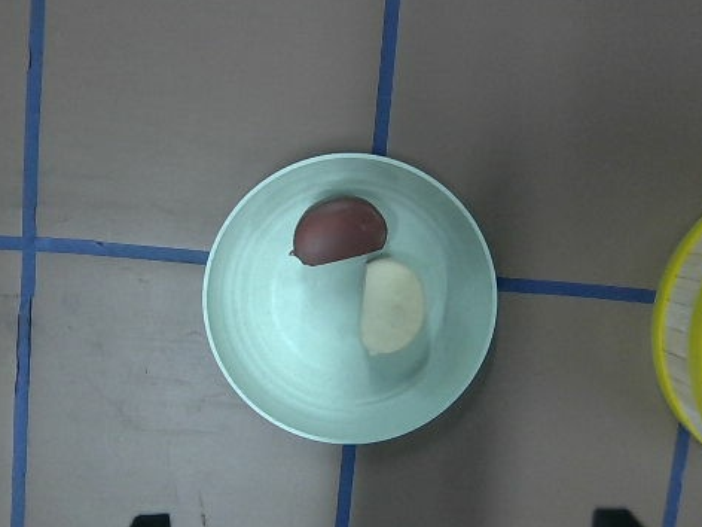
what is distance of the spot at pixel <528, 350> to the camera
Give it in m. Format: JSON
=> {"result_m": 0.500}
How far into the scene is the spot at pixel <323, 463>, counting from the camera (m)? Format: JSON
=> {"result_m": 0.505}
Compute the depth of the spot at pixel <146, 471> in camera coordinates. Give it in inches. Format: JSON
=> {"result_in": 19.8}
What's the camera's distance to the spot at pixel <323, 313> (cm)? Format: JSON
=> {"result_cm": 49.2}
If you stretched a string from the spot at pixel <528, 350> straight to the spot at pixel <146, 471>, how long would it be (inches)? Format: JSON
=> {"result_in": 11.6}
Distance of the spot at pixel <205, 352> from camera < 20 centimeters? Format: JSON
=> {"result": false}
